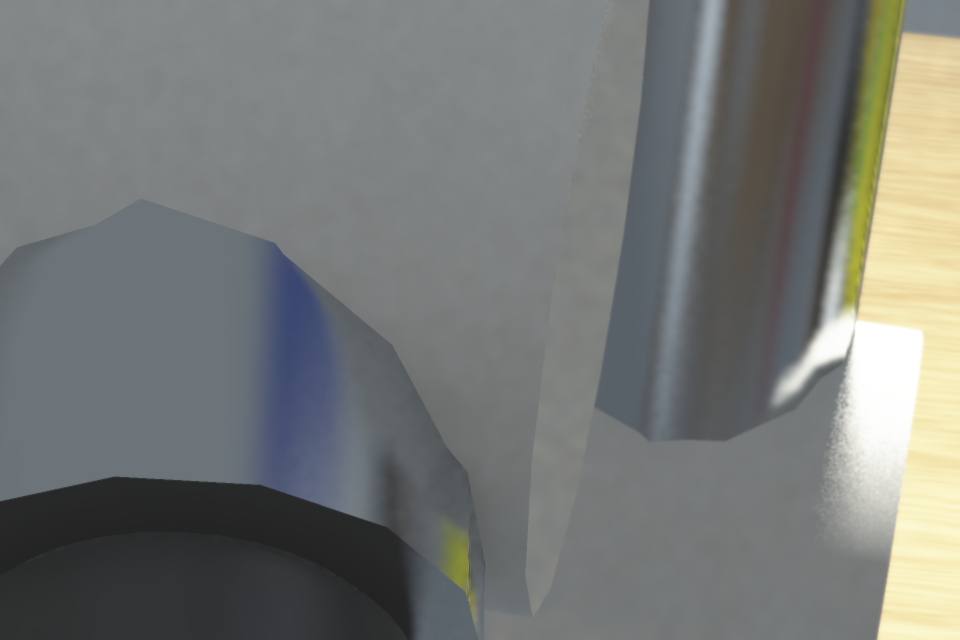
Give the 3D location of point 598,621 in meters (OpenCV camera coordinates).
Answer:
(0.026, 0.067, 0.690)

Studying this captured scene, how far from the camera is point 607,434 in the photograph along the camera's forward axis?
2.244 ft

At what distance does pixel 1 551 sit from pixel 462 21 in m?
0.08

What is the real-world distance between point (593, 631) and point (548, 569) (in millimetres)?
272

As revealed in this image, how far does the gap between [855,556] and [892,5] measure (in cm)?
11.9

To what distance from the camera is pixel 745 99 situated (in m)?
0.65

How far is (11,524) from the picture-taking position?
1.177ft

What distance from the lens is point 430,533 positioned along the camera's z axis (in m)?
0.37

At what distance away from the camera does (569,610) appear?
2.263 ft

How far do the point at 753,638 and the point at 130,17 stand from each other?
0.34m

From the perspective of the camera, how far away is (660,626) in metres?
0.69

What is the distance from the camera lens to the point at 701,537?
679mm

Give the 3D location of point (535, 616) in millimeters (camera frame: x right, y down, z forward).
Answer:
(12, 66, 693)

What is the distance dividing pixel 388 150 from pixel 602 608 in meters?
0.33

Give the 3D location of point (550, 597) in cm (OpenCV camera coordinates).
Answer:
(1.6, 6.1, 68.9)

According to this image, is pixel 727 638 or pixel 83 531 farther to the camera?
pixel 727 638

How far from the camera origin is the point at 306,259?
0.37m

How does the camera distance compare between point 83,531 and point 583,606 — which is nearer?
point 83,531

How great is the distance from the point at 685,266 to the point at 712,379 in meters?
0.03

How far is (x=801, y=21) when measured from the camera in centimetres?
64.7

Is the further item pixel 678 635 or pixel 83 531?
pixel 678 635
